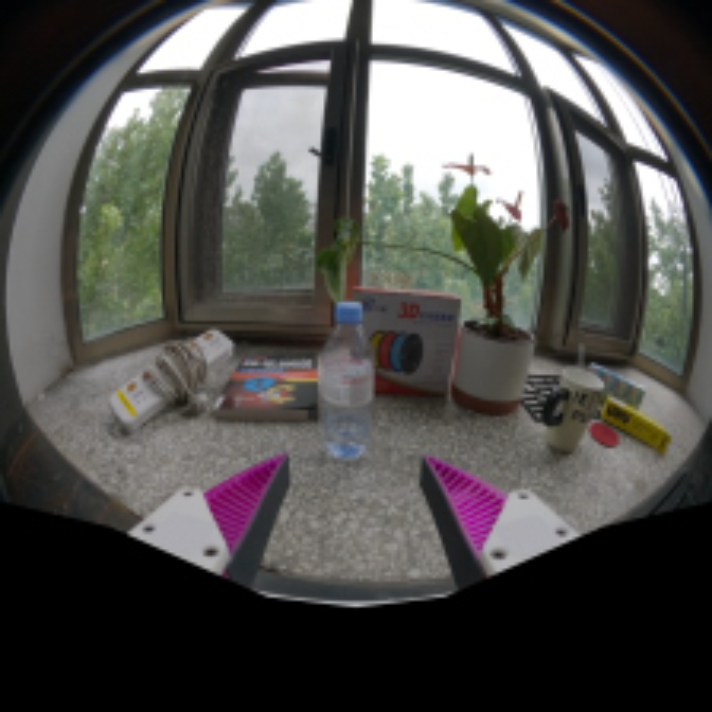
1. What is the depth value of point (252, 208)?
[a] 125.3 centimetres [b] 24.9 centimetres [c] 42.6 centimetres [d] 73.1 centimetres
d
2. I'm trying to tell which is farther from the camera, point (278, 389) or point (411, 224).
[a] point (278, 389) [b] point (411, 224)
b
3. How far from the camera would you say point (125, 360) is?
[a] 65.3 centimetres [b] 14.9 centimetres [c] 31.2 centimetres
a
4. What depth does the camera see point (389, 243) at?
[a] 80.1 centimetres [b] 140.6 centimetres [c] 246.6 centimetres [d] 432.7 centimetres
a
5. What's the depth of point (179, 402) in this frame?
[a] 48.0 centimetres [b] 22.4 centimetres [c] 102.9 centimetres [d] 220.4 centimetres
a
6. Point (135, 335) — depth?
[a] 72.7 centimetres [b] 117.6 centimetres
a
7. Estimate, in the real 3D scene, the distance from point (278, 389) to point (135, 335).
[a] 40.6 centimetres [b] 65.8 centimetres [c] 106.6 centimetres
b
